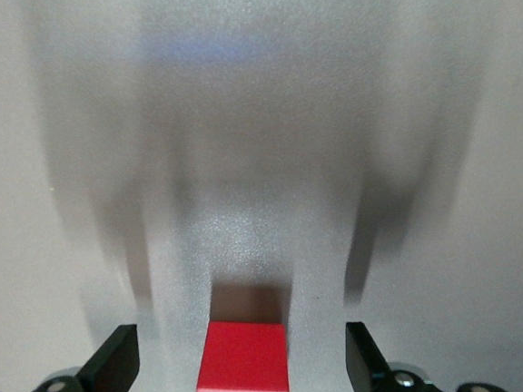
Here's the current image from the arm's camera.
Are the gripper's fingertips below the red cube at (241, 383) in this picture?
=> no
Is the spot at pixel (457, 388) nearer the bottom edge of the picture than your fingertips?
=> yes
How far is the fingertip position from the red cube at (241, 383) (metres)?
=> about 0.032m
